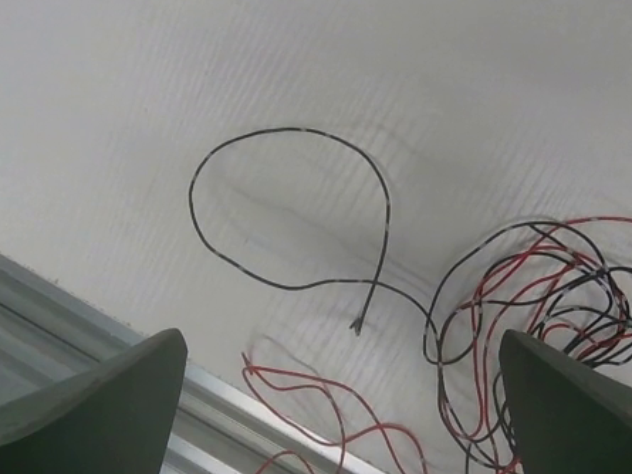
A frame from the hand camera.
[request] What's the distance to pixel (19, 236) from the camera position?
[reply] 29.8cm
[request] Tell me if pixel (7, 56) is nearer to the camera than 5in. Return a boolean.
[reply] false
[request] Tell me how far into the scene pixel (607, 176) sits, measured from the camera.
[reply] 23.6cm
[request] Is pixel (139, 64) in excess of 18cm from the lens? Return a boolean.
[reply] true
